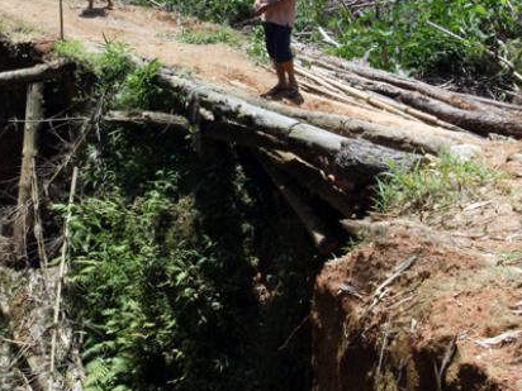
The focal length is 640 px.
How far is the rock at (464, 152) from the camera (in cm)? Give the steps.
Opposite edges: (448, 149), (479, 154)
Physical size ≈ 21.7 cm
Size in the image = √((479 − 448)² + (154 − 149)²) = 31 px
Distance from the camera = focal length × physical size ÷ size in the image = 640 × 21.7 ÷ 31 = 448.0 cm
